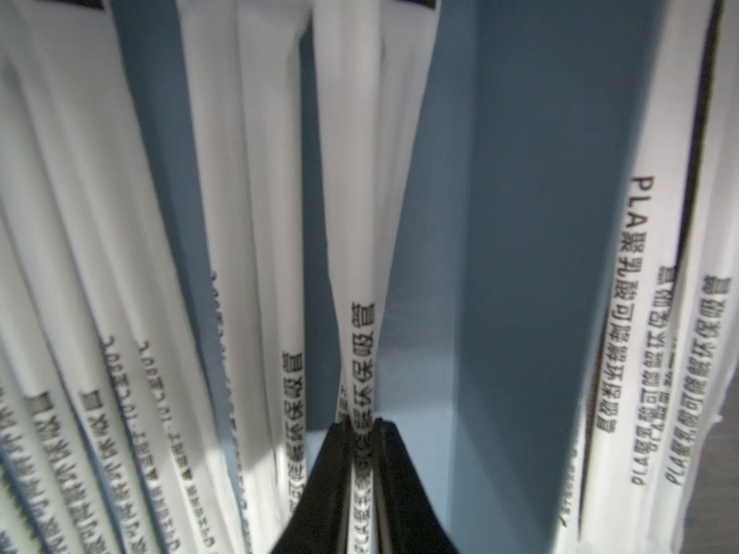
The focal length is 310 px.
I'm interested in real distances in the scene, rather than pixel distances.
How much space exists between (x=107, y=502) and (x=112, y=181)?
9.7cm

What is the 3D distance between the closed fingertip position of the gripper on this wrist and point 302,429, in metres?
0.02

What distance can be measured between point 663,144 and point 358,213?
91mm

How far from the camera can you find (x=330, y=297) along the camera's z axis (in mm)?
93

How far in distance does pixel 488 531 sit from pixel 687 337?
0.306 feet

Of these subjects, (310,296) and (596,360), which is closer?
(310,296)

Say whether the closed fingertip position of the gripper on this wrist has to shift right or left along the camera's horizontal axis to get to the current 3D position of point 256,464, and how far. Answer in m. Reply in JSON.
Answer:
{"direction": "left", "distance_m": 0.032}

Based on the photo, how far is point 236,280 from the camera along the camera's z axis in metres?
0.08

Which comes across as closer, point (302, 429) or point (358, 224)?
point (358, 224)

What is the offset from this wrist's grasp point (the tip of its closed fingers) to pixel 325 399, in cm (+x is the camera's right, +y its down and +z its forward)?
(-1.0, -1.0, 0.7)

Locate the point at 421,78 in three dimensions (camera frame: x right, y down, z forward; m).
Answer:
(0.013, -0.048, 0.079)

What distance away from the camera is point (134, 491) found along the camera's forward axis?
97 millimetres

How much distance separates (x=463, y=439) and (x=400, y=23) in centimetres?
12.0

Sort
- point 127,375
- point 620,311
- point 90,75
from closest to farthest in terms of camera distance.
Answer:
1. point 90,75
2. point 127,375
3. point 620,311

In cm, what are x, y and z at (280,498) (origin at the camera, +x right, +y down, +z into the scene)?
(-2.0, 4.5, 6.8)

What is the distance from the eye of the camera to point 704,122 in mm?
92

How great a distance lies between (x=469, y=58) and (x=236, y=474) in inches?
5.54

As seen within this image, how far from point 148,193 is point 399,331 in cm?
7.9

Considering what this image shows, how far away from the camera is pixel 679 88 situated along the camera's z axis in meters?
0.09

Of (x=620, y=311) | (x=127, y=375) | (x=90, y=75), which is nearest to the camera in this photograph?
(x=90, y=75)

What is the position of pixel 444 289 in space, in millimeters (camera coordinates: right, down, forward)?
(23, 3, 99)

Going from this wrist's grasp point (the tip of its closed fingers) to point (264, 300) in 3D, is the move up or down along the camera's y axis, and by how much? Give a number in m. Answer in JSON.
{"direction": "up", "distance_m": 0.042}

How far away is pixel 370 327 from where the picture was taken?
0.08 m

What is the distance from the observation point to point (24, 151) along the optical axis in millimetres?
64

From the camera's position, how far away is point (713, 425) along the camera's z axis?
14.0 centimetres

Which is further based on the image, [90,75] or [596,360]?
[596,360]

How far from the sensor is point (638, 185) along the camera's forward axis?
94 millimetres
